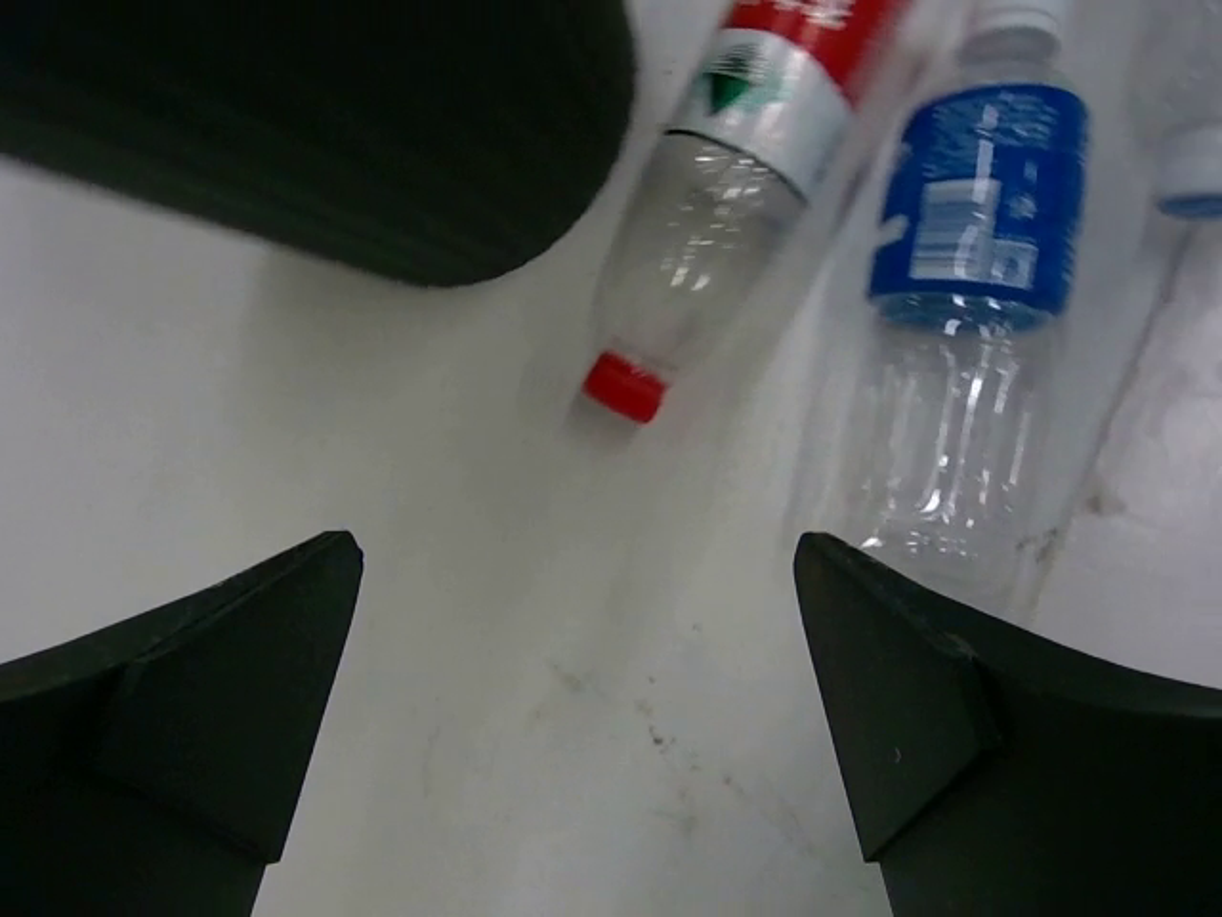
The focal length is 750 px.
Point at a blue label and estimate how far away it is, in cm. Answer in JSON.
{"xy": [986, 191], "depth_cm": 23.5}
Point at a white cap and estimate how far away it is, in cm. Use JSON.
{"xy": [1190, 153], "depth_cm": 24.4}
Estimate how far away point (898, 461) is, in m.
0.30
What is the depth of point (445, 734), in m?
0.35
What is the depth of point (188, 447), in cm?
40.0
